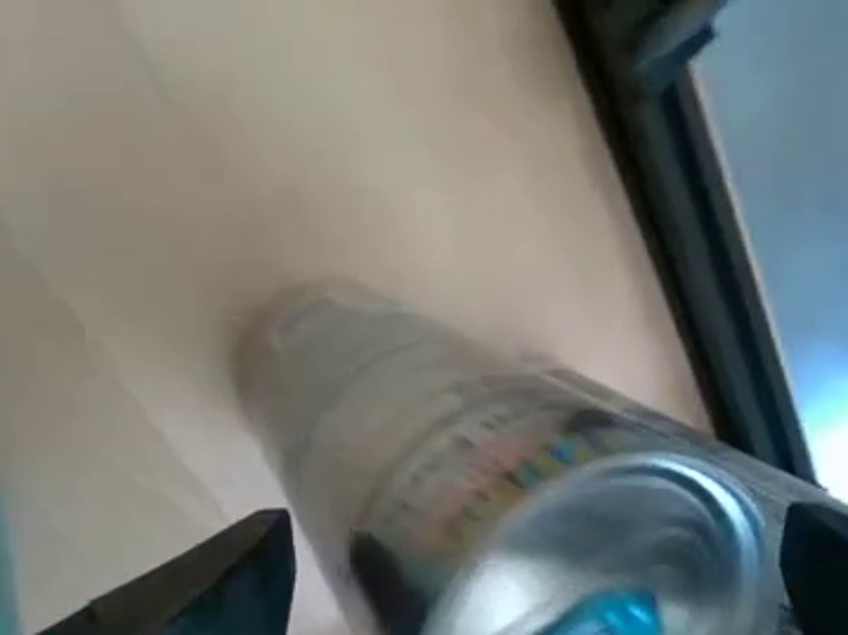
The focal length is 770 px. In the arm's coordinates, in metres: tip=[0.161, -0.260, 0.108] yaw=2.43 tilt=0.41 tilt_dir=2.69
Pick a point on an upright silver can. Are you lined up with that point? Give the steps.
Upright silver can: at (414, 447)
Going straight down, the gripper lands at: (538, 551)
Gap right in the image ~ -0.017 m
Gap up in the image ~ 0.017 m
Image right, in the arm's axes = (cos(yaw), sin(yaw)) = (cos(2.43), sin(2.43)) = (-0.757, 0.653)
Image up, in the arm's axes = (-sin(yaw), cos(yaw)) = (-0.653, -0.757)
Move = gap right * image right + gap up * image up = -0.017 * (-0.757, 0.653) + 0.017 * (-0.653, -0.757) = (0.002, -0.024) m
Target = tip + move = (0.161, -0.260) + (0.002, -0.024) = (0.163, -0.284) m
Distance to move = sqrt(0.002**2 + (-0.024)**2) = 0.024 m
Lined up (within 0.02 m)? 0.024 >= 0.02, so no
